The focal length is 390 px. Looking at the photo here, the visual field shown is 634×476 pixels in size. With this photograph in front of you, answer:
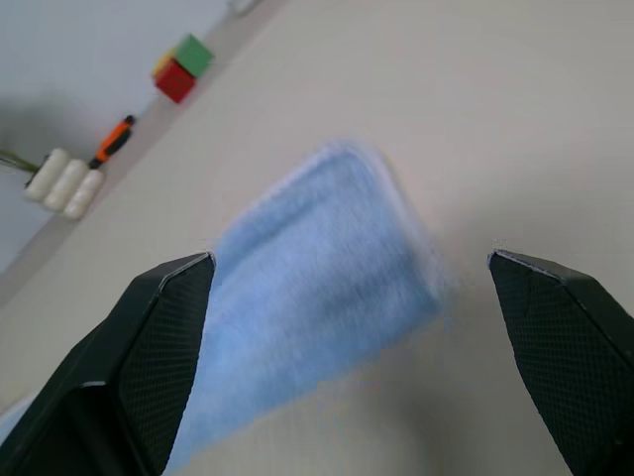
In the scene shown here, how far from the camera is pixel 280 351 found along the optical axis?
0.588ft

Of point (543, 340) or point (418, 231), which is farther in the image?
point (418, 231)

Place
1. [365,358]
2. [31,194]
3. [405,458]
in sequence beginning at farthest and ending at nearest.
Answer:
[31,194], [365,358], [405,458]

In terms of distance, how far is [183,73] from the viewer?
1.705 feet

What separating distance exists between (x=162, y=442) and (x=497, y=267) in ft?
0.271

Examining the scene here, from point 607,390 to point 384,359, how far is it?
9.0 cm

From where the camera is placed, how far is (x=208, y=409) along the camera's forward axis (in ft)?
0.632

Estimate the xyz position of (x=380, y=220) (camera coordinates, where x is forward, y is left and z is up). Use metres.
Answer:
(0.177, -0.030, 0.007)

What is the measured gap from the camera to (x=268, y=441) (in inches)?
6.48

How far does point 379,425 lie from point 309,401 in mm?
36

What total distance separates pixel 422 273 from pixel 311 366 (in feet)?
0.201

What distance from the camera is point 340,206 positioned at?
0.194 m

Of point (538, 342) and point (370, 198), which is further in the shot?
point (370, 198)

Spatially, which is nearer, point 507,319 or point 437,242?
point 507,319

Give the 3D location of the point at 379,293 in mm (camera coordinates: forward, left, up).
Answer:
(159, -27, -23)

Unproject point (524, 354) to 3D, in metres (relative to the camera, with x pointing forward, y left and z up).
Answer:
(0.084, -0.046, -0.026)

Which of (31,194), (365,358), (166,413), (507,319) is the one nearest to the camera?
(166,413)

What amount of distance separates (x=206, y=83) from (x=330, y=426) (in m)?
0.460

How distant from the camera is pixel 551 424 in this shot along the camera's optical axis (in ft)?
0.246

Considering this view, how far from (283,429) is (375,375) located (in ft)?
0.161

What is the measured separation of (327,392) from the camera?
157 mm

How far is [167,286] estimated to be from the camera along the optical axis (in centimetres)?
7.3

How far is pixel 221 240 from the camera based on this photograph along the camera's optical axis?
0.243m
